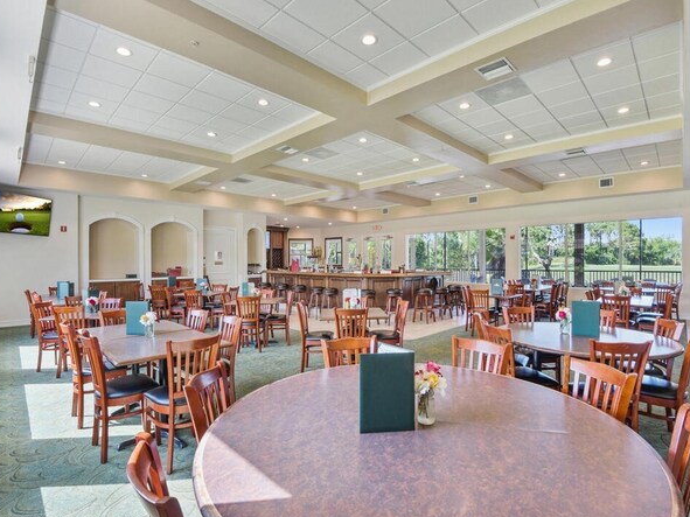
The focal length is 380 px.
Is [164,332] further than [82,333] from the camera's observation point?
Yes

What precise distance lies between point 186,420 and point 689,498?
3470 mm

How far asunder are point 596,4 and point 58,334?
6.55 meters

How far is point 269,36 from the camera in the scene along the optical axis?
3705 millimetres

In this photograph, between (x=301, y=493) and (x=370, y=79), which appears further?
(x=370, y=79)

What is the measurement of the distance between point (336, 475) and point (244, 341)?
5.87 metres

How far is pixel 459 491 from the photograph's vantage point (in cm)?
109

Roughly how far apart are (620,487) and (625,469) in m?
0.13

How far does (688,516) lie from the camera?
111cm

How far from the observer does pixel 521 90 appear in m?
4.79

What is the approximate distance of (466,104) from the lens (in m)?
5.21

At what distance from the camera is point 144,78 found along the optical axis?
4.65 m

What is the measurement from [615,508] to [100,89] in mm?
6133

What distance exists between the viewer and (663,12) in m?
2.97

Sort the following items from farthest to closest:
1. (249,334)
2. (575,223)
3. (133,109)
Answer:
(575,223) → (249,334) → (133,109)

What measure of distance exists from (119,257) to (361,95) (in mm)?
9547

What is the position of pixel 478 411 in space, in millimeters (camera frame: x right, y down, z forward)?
(599, 686, 1683)

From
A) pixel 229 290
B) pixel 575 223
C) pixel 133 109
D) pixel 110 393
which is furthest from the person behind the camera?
pixel 575 223

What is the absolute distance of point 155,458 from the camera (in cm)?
115

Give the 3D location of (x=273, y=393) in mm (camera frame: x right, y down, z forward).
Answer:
(-360, 688, 1938)

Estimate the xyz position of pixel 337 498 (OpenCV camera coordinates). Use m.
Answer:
(-0.02, 0.68, 1.06)

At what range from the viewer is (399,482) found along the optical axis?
1.14 metres

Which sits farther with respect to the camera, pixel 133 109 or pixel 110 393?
pixel 133 109
